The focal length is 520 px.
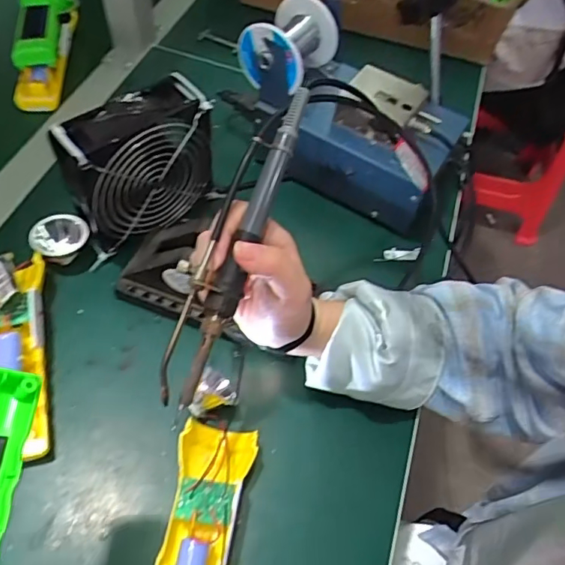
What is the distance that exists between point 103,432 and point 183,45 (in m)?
0.482

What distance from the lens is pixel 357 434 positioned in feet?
1.305

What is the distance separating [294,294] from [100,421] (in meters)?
0.185

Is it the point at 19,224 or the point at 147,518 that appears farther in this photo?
the point at 19,224

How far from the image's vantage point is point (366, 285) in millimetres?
380

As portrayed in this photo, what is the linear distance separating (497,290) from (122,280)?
0.995ft

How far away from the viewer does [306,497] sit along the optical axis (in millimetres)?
374

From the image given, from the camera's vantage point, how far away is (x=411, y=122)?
1.542ft

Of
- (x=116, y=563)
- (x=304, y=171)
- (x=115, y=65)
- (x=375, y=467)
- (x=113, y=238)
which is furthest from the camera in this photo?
(x=115, y=65)

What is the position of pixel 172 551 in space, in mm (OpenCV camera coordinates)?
(-69, 169, 326)

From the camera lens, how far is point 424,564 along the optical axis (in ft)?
1.529

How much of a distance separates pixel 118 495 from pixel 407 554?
0.278 metres

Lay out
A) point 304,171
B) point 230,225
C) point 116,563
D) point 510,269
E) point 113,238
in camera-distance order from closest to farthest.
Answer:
1. point 230,225
2. point 116,563
3. point 113,238
4. point 304,171
5. point 510,269

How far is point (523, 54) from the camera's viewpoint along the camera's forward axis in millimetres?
1031

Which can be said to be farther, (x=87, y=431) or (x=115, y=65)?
(x=115, y=65)

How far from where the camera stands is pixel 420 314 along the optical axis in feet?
1.279

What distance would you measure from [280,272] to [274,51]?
239 millimetres

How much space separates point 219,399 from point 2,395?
0.576 feet

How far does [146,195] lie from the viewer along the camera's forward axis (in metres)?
0.436

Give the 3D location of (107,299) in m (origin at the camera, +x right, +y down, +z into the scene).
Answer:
(-0.150, 0.014, 0.443)

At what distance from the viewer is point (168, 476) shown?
37.0 centimetres

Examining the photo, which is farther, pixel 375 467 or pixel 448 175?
pixel 448 175

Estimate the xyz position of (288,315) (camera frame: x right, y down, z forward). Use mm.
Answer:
(4, 21, 326)
